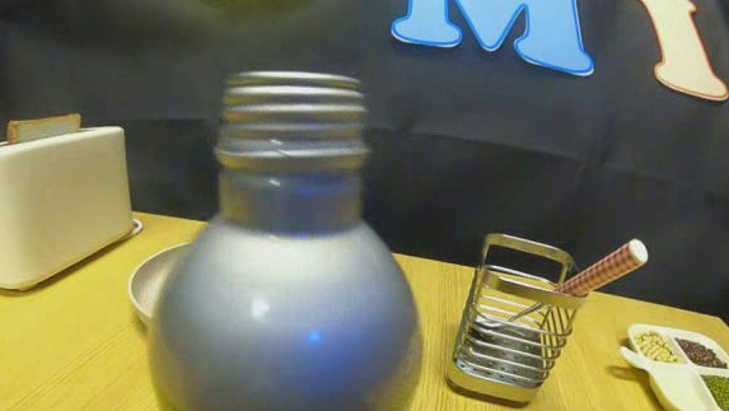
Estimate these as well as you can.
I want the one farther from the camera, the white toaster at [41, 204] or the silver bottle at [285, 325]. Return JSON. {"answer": "white toaster"}
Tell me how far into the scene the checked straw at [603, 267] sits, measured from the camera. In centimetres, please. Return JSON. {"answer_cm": 20.0}
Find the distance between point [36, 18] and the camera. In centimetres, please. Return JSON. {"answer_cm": 66.4}
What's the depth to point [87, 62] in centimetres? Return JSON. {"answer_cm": 68.2}
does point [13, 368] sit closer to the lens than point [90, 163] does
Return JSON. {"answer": true}
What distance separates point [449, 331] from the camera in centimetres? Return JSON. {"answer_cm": 33.9}
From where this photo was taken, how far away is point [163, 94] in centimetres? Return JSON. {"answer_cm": 67.7}
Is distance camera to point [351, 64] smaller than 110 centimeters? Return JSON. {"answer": true}
